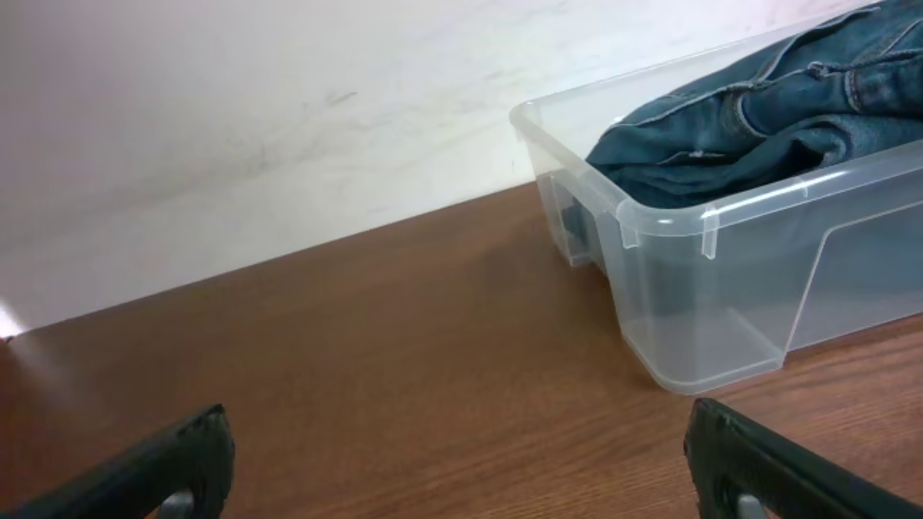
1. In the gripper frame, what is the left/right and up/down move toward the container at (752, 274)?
Right 14.9 cm; down 3.9 cm.
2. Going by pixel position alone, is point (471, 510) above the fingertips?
No.
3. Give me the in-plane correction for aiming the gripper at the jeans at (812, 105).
Right 16.7 cm; up 4.1 cm.
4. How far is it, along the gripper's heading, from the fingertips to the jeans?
16.0 cm.
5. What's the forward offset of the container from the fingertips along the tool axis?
14.0 cm.
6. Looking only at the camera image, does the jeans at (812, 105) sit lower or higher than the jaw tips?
Higher.
